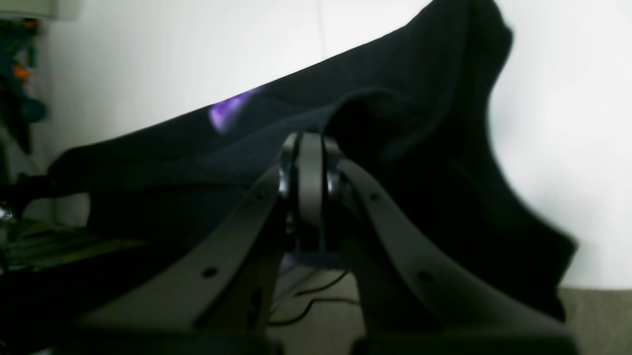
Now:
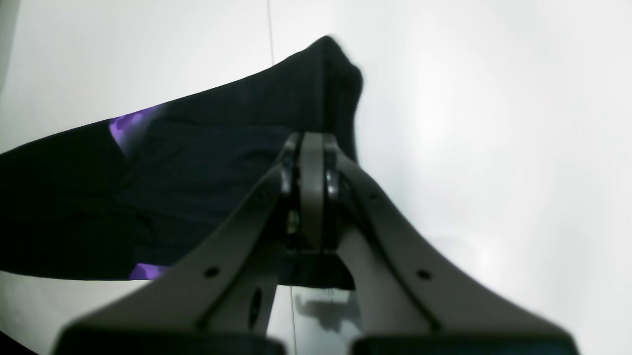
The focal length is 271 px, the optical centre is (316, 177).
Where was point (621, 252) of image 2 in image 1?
out of view
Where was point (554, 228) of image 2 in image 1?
out of view
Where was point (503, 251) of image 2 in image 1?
[582, 33]
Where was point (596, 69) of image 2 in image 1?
out of view
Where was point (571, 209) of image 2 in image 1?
out of view
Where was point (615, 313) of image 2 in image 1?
out of view
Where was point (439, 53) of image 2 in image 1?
out of view
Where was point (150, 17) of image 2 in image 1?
out of view
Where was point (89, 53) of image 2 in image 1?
out of view
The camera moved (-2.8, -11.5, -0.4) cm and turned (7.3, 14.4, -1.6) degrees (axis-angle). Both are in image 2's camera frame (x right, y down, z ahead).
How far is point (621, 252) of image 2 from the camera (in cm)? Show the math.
Same point in image 1: out of view, so can't triangulate
Estimated depth ≈ 18.7 cm
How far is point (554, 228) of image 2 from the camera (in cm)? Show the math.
Same point in image 1: out of view, so can't triangulate
Estimated depth ≈ 19.9 cm
